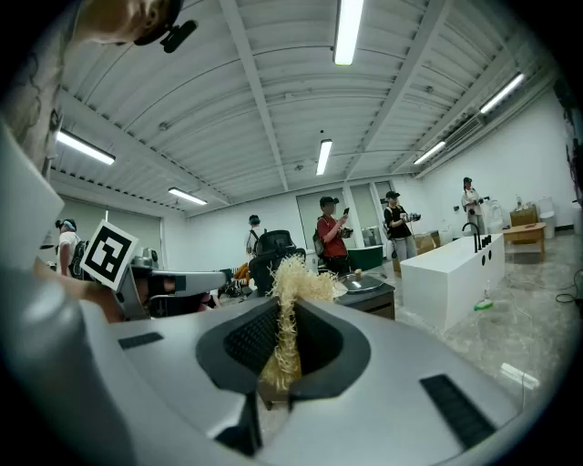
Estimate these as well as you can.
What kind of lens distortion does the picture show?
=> Wide-angle fisheye distortion
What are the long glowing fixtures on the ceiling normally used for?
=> Lighting the room
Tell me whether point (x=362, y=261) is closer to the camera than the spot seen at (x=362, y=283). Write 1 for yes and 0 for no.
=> 0
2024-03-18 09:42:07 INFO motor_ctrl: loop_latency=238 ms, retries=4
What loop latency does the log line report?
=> 238 ms
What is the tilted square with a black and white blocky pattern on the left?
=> A fiducial marker
